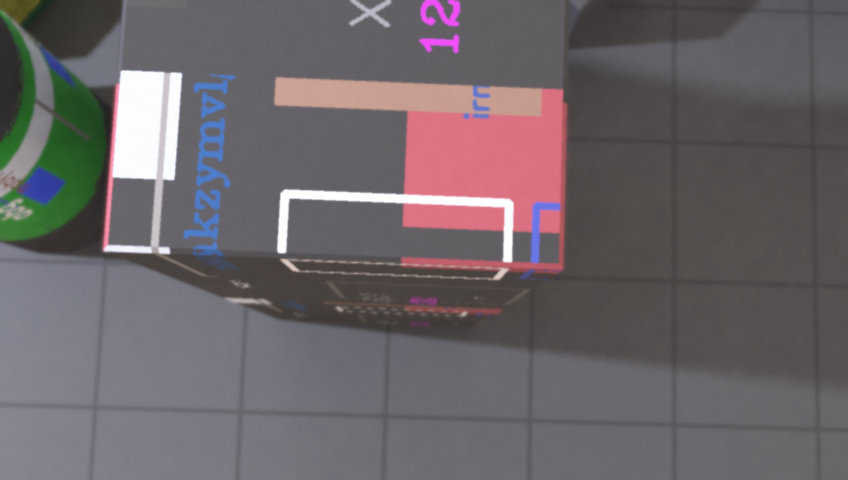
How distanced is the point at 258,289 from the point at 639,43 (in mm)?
211

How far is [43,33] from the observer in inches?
14.93

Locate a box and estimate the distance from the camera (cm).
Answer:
(343, 153), 15.9 cm

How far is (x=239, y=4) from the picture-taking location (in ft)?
0.531

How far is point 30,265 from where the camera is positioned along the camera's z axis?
0.369 m

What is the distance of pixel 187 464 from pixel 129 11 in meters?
0.232

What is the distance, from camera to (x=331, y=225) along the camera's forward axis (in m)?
0.158

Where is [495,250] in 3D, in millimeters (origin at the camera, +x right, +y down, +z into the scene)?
(11, 2, 158)

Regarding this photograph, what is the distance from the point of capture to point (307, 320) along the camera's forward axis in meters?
0.364

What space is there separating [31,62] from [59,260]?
11.6 centimetres

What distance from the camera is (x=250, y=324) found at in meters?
0.367

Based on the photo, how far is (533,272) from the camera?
0.164 m

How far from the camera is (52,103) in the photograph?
282 millimetres

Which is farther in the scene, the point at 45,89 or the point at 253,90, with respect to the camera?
the point at 45,89

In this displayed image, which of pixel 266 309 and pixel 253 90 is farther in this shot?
pixel 266 309

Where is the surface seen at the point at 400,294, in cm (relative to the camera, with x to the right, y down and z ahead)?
(-0.5, 1.2, 22.3)

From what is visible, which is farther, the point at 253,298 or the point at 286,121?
the point at 253,298

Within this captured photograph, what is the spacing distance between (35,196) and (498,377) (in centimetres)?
16.5
